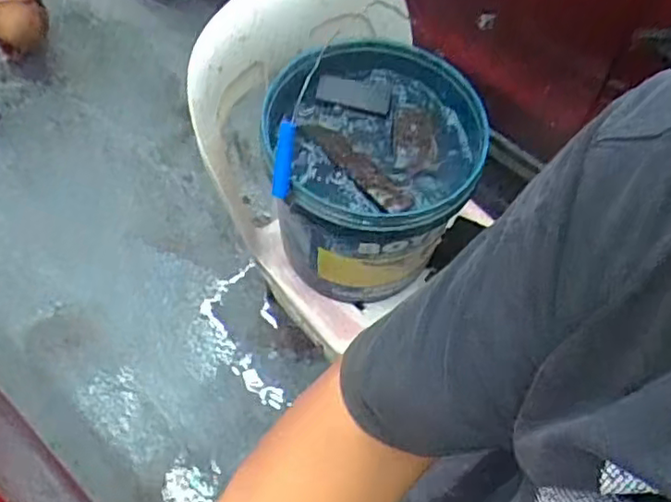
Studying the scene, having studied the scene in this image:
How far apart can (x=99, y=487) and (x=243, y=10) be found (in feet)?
3.449

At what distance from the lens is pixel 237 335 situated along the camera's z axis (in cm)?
153.3

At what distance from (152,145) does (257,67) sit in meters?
0.864

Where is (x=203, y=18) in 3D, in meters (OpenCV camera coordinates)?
(-0.422, -0.744, 2.104)

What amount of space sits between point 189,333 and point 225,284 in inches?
6.24

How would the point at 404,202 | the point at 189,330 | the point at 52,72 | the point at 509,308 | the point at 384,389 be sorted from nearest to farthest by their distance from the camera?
the point at 509,308
the point at 384,389
the point at 404,202
the point at 189,330
the point at 52,72

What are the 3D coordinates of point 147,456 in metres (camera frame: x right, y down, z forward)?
(-0.409, 0.447, 1.428)

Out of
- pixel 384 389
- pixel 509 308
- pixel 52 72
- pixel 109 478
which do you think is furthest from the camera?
pixel 52 72

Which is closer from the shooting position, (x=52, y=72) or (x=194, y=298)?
(x=194, y=298)

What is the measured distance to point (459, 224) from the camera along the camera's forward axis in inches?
44.40

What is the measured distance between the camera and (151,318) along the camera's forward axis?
1.591 meters

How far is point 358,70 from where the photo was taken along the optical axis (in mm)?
981

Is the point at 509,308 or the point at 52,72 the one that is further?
the point at 52,72

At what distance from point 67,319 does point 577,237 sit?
150.7 centimetres

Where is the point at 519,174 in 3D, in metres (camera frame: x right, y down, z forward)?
(0.352, -0.145, 1.253)

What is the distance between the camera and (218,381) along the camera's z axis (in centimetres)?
149.0

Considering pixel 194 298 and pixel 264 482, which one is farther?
pixel 194 298

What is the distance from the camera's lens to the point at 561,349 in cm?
27.2

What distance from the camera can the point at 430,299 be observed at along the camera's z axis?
36.5cm

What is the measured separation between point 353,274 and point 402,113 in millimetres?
257

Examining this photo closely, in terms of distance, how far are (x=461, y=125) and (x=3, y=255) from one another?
127.3cm

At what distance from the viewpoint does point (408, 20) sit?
0.935 meters

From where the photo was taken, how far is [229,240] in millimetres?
1670
